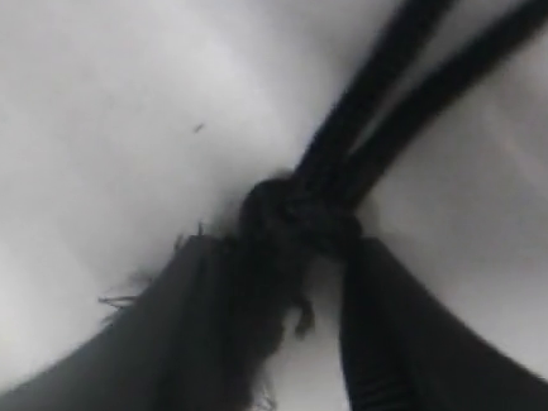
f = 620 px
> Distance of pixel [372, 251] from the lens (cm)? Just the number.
11.0
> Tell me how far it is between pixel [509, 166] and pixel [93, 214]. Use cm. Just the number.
8.1
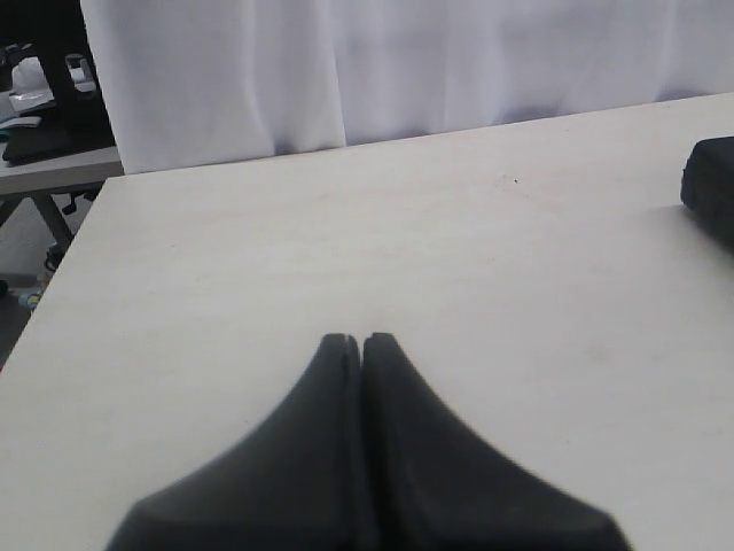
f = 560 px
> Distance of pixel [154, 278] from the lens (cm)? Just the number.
46.6
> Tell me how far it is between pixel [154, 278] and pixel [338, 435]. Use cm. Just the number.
42.6
